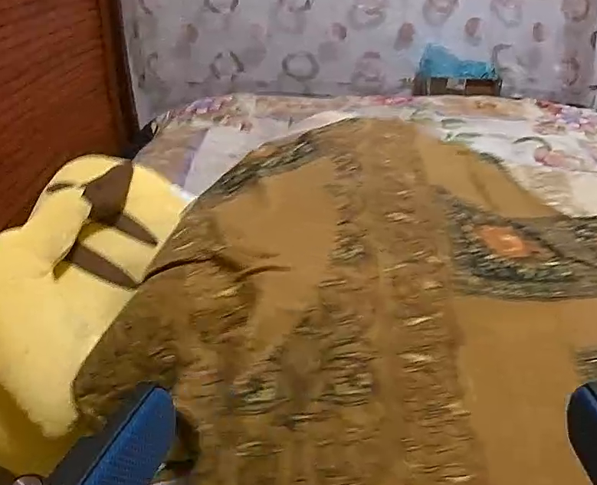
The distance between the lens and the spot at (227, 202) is 9.9 inches.
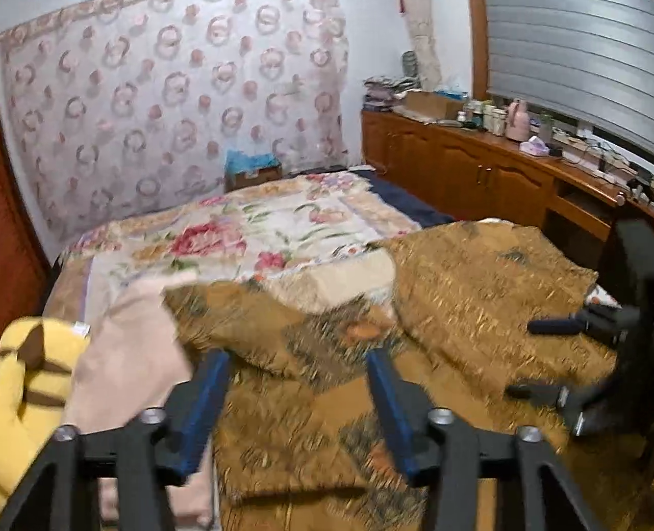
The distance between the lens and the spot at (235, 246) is 39.2 inches.
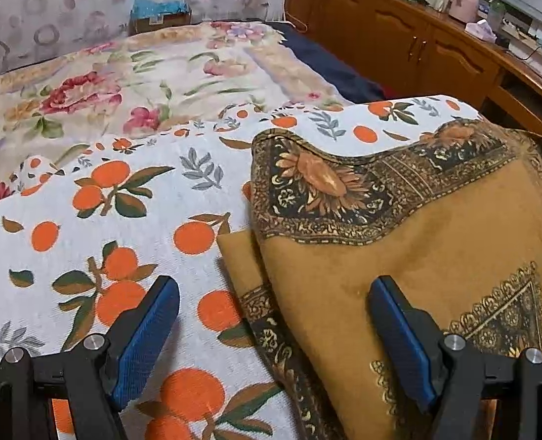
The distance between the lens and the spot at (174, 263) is 5.7 inches.
